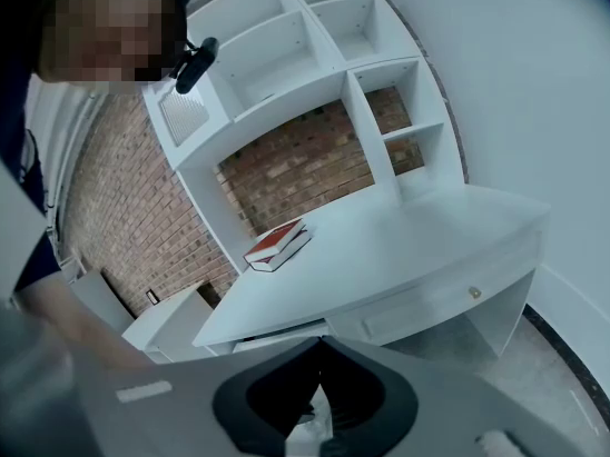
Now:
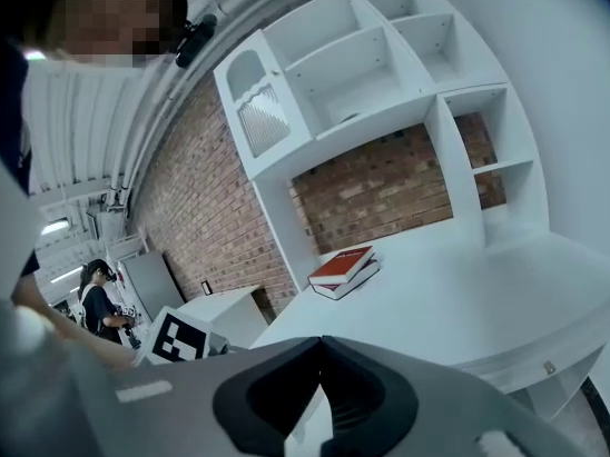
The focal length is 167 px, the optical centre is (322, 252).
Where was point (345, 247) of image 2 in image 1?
[279, 224]
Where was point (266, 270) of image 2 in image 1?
[208, 263]
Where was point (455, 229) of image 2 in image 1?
[377, 193]
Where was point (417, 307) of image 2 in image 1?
[341, 260]
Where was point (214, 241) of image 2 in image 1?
[149, 244]
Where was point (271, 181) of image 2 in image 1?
[196, 169]
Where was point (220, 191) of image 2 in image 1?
[148, 189]
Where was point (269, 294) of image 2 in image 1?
[216, 287]
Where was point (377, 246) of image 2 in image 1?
[308, 218]
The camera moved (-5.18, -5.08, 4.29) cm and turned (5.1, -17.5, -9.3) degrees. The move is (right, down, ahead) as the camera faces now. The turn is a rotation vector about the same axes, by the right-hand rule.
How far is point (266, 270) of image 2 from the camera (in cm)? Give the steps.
Same point in image 1: (208, 263)
Lens distortion: too large to triangulate
Depth by eye ≈ 111.6 cm
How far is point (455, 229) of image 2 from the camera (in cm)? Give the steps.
Same point in image 1: (377, 193)
Lens distortion: too large to triangulate
Depth by eye ≈ 57.7 cm
